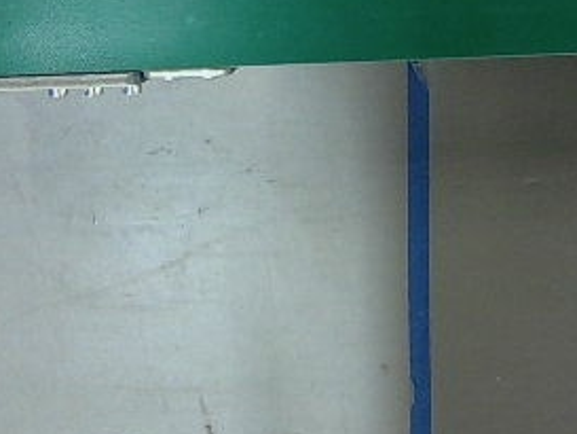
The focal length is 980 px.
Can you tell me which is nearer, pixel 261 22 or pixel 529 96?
pixel 261 22

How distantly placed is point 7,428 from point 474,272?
238 mm

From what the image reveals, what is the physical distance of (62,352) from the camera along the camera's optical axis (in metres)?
0.49

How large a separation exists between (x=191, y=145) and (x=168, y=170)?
16 millimetres

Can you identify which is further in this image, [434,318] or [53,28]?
[434,318]

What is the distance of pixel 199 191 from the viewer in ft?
1.51

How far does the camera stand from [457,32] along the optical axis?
36.0 cm

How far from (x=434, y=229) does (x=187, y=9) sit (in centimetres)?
16.3

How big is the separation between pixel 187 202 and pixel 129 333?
2.79 inches

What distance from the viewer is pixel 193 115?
44.9cm

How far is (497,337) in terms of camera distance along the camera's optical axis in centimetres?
47.0

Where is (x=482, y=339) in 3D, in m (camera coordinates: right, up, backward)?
(0.093, -0.058, -0.471)

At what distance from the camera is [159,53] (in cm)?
37.0

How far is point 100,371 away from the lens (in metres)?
0.49

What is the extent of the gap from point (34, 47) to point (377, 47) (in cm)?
12.9

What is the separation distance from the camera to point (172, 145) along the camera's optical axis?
454mm

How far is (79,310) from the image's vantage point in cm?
48.1

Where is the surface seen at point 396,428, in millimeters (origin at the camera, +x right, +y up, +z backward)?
(53, -102, -487)

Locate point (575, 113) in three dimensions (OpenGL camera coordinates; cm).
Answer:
(13.1, 4.7, -43.6)

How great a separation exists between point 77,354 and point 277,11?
8.32 inches

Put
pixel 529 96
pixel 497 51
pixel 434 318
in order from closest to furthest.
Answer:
pixel 497 51 < pixel 529 96 < pixel 434 318

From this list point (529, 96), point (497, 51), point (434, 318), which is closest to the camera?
point (497, 51)
